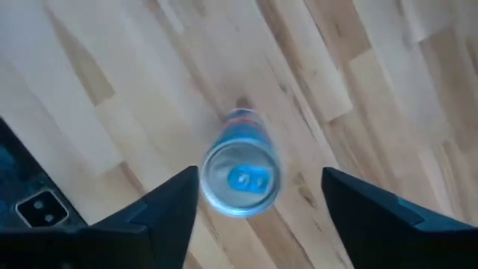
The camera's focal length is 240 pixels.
How far left or right of the fingertips is the can at pixel (241, 167) (centimeters)?
left 1.2 centimetres

Looking down the gripper's axis, how far ahead of the tips is the can at pixel (241, 167) (centimeters)?
3.7 centimetres

